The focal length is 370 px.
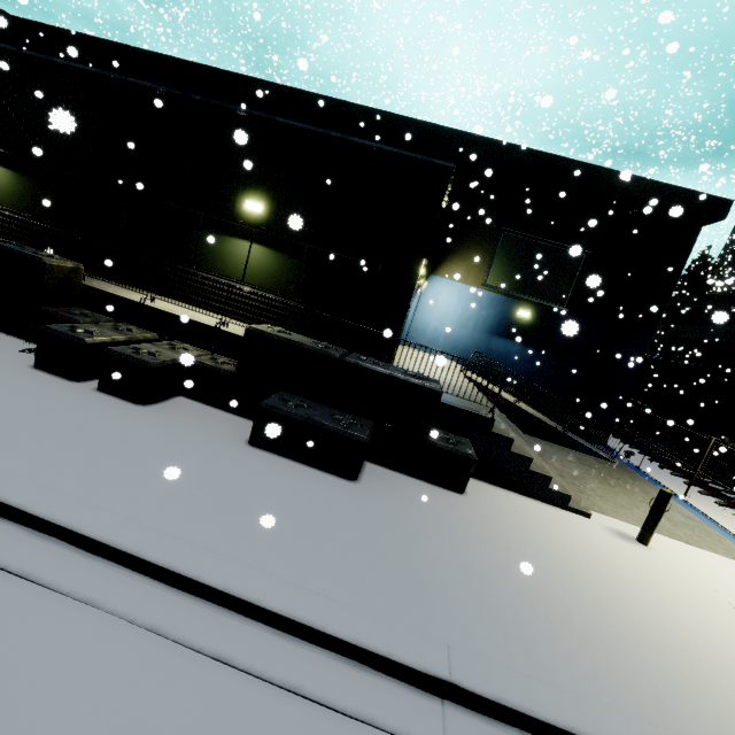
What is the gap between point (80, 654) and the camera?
9.30ft

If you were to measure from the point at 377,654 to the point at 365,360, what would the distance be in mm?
4816

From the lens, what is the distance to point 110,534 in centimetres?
363

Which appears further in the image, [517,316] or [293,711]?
[517,316]

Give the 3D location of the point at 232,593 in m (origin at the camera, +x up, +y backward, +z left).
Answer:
(-2.11, -3.44, 1.26)

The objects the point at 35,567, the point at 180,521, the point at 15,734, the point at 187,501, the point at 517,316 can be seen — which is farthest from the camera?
the point at 517,316

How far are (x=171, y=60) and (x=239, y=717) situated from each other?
22.7m

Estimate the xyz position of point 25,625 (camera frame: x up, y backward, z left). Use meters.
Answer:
(-2.05, -2.92, 2.71)

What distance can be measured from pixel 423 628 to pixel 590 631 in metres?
2.30

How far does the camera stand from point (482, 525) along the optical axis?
609 cm

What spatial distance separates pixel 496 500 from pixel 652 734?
3956 millimetres

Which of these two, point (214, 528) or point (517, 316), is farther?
point (517, 316)

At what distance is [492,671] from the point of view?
343 cm

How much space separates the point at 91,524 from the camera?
3682 mm

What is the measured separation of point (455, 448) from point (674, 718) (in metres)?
4.06

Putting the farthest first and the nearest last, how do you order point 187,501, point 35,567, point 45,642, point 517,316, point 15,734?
point 517,316
point 187,501
point 35,567
point 45,642
point 15,734

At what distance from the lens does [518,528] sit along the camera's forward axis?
633 centimetres

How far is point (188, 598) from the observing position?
11.3 ft

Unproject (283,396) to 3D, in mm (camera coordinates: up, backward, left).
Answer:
(-537, -6734, 1547)

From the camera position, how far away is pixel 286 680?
119 inches

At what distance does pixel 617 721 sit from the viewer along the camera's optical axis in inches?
130

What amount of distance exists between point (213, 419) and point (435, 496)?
4336 mm

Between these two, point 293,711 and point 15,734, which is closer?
point 15,734
